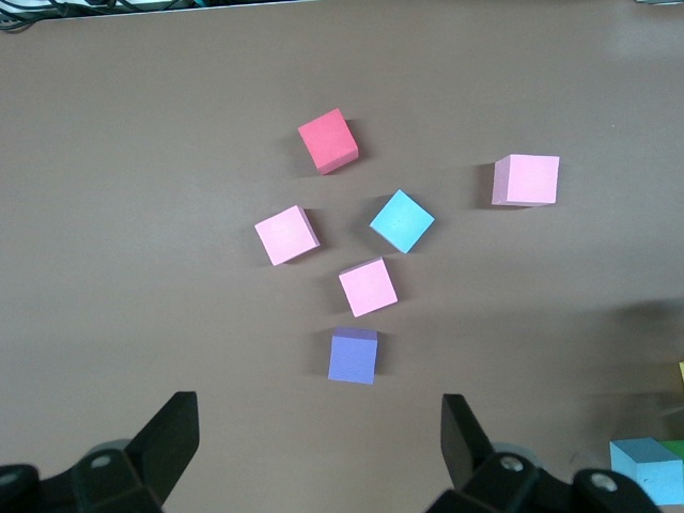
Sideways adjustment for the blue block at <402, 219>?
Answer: Probably 8.4 centimetres right.
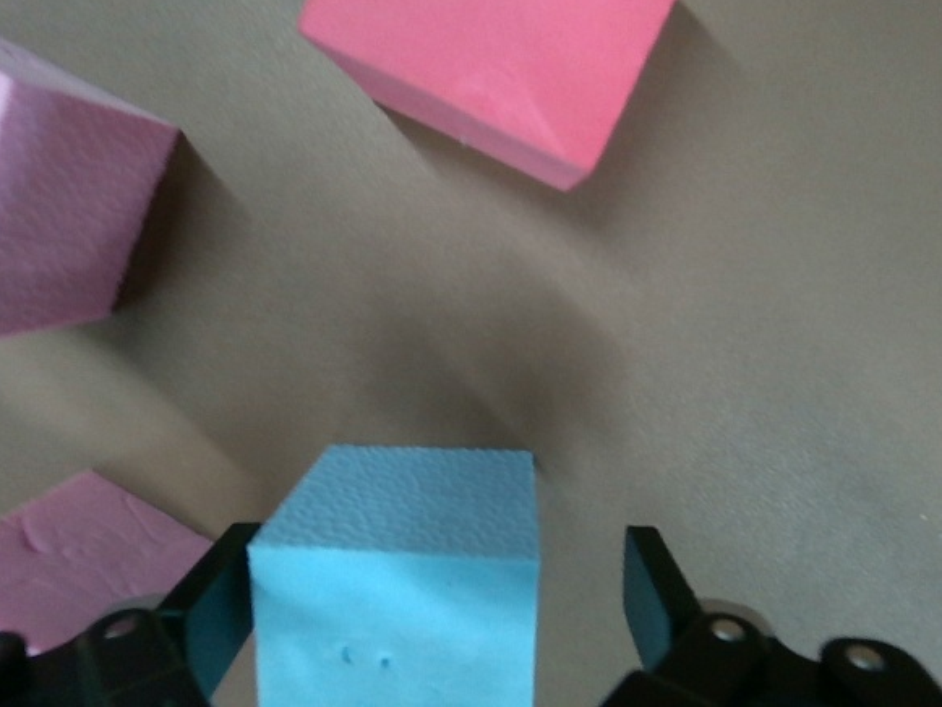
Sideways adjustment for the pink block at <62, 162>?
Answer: Probably 8.3 centimetres left.
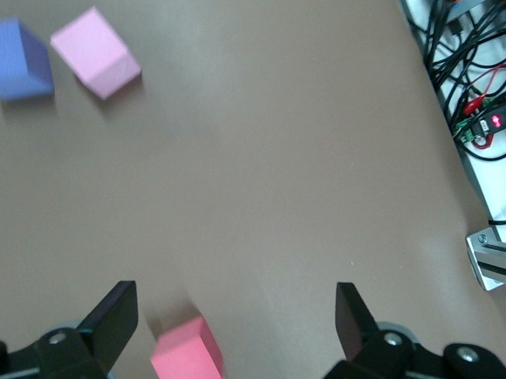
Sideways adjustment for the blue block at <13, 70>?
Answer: Probably 25.1 centimetres left.
